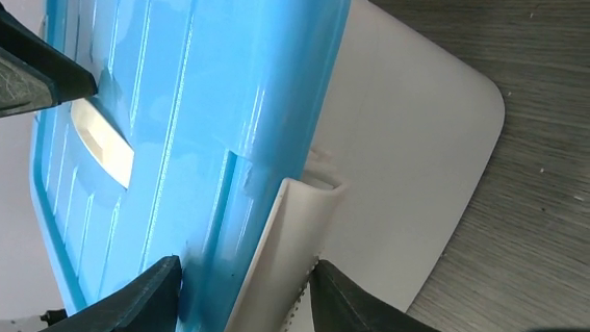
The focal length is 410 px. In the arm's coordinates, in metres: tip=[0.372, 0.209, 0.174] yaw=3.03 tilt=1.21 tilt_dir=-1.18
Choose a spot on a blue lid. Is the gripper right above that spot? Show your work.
Blue lid: pixel (209, 58)
Going straight down, the gripper lands at: (456, 262)
Error right in the picture ≈ 0.015 m (as if seen from straight overhead; perspective puts the point's pixel left of the landing spot)
Error up in the picture ≈ 0.066 m
Picture right, in the arm's axes = (cos(yaw), sin(yaw)) = (cos(3.03), sin(3.03)) = (-0.994, 0.111)
Picture up, in the arm's axes = (-sin(yaw), cos(yaw)) = (-0.111, -0.994)
Move = error right × picture right + error up × picture up = 0.015 × (-0.994, 0.111) + 0.066 × (-0.111, -0.994) = (-0.022, -0.064) m
New position = tip + move = (0.372, 0.209) + (-0.022, -0.064) = (0.350, 0.145) m
Length of the move = √((-0.022)² + (-0.064)²) = 0.068 m
Lined up (within 0.02 m)? 0.068 ≥ 0.02, so no
